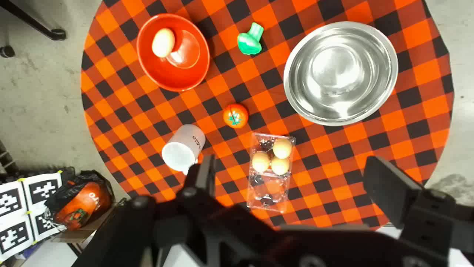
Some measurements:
What's the actual width across the bowl seen at (341,67), in cm?
Answer: Around 19.9 cm, I'd say.
How do the yellow egg seen at (260,160) and the bowl seen at (341,67) compare, which is closer to the camera?
Answer: The bowl, by the look of it.
